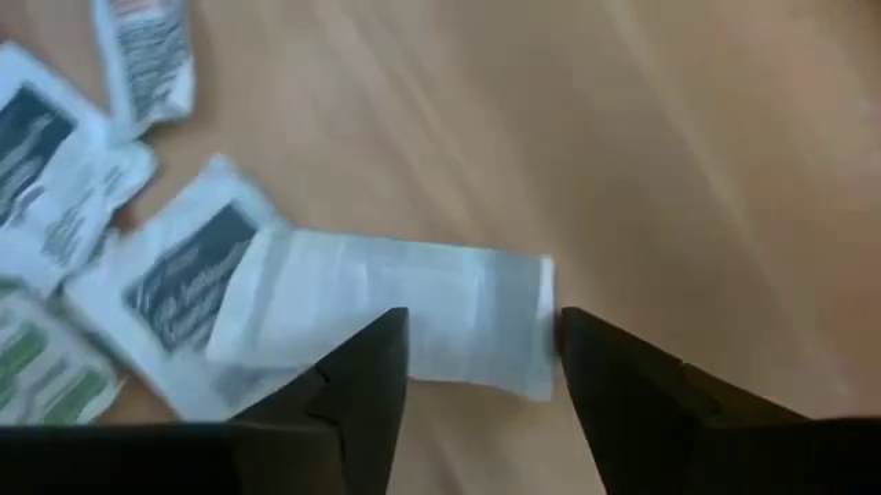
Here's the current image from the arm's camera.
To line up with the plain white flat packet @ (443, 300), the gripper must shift left.
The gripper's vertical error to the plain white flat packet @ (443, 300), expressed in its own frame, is 0.004 m up.
